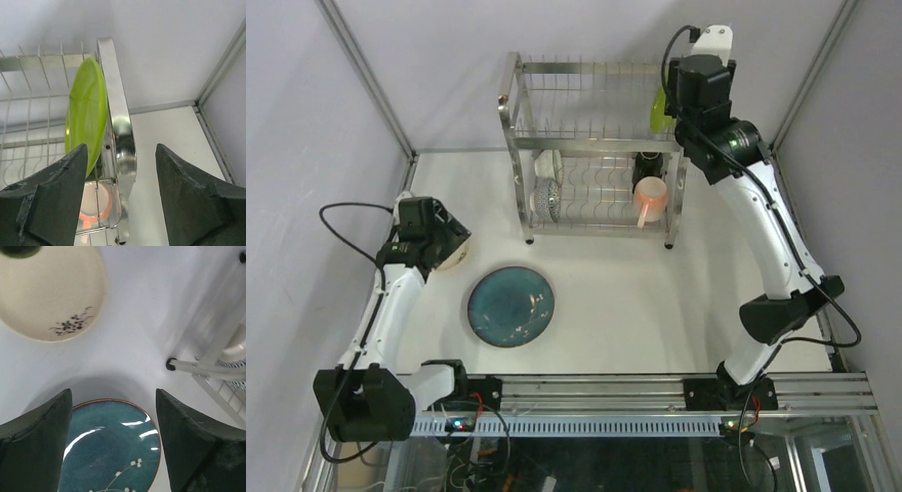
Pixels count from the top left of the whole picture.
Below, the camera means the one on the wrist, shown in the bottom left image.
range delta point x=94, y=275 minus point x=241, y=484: 21.8 cm
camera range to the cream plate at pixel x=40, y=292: 25.3 cm
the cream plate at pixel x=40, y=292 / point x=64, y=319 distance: 4.5 cm
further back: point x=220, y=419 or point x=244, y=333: Point x=220, y=419
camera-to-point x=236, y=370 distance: 24.4 cm
